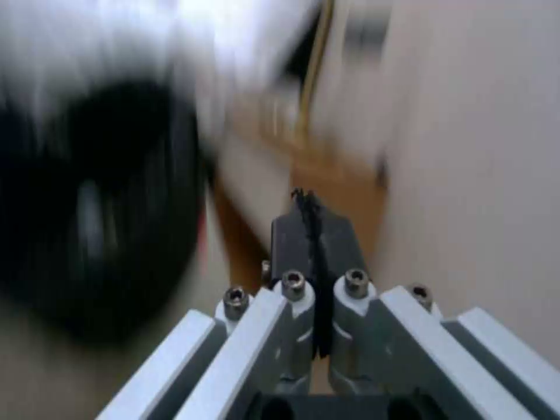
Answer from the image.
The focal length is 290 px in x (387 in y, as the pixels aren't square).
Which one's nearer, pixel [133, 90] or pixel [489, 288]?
The closer one is pixel [489, 288].
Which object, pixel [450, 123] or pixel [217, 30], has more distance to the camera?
That would be pixel [217, 30].
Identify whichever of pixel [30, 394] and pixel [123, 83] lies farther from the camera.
I think pixel [123, 83].
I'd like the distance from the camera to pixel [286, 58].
Roughly 106.0cm from the viewpoint.
